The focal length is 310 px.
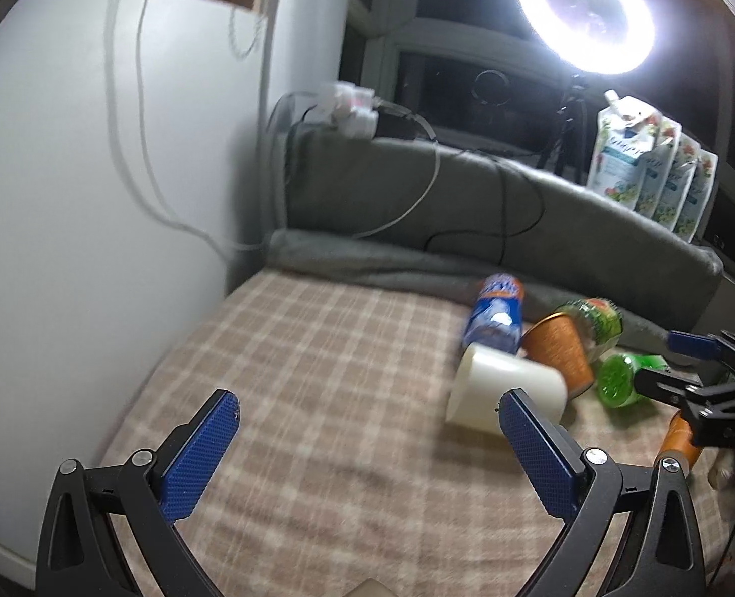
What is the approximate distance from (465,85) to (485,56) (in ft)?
0.486

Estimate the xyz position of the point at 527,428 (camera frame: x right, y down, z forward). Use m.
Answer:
(0.051, 0.041, 0.083)

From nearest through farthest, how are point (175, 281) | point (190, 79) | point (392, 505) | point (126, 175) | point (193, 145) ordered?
point (392, 505) < point (126, 175) < point (190, 79) < point (193, 145) < point (175, 281)

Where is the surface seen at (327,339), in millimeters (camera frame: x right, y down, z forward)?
(-44, 45, 340)

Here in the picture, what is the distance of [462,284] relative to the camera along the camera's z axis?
1.363 feet

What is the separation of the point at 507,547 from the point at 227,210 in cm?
51.1

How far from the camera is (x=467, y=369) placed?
241 mm

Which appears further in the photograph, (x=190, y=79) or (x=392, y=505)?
(x=190, y=79)

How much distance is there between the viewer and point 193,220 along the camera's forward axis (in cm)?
34.1

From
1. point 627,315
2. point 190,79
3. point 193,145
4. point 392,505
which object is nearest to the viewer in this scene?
point 392,505

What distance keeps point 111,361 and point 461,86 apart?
126.3cm

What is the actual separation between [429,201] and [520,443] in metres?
0.375

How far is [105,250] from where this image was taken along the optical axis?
216mm

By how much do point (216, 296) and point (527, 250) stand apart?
46.7cm

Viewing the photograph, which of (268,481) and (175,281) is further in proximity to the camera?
(175,281)

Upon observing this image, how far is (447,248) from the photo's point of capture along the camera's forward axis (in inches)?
17.29

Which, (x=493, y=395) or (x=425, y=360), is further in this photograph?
(x=425, y=360)

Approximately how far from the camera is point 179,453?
0.067 m

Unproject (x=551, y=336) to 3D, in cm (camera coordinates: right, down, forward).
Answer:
(19.8, 4.0, 28.9)

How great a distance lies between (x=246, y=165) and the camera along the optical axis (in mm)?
419

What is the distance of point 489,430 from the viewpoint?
23.4 centimetres

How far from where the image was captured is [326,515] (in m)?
0.181

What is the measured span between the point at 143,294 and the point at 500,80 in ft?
4.061
